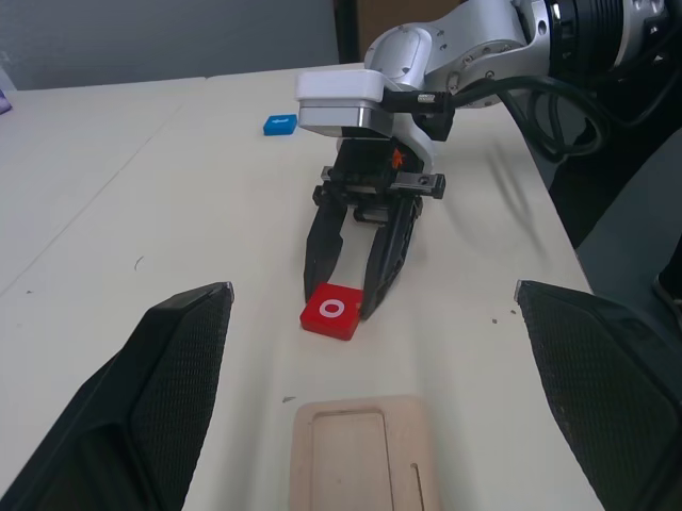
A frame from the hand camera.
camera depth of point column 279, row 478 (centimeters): 19
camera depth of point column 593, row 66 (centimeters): 26
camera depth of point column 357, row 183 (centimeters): 25
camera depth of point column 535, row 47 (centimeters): 25
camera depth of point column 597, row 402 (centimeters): 7
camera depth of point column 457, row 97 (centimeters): 24
